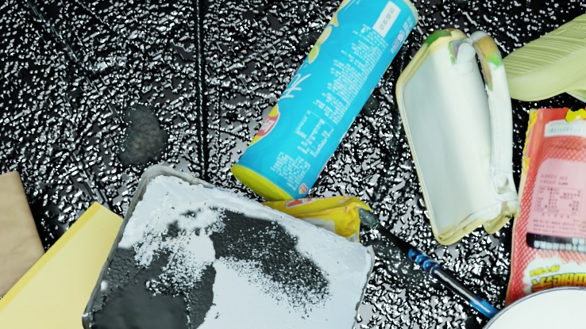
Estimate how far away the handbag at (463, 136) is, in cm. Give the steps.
Opposite edges: (439, 30), (489, 233)
Actual size: about 17.2 cm
Apparent size = sqrt((489 - 439)^2 + (233 - 30)^2) = 209 px
Focal length: about 730 px
Distance from the camera = focal length * actual size / apparent size = 730 * 17.2 / 209 = 60.1 cm
